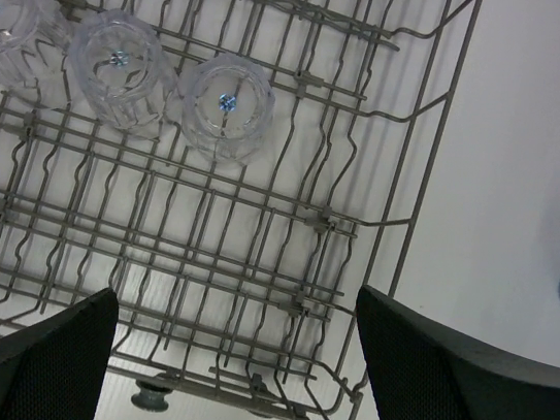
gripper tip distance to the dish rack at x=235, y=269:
23.5 centimeters.
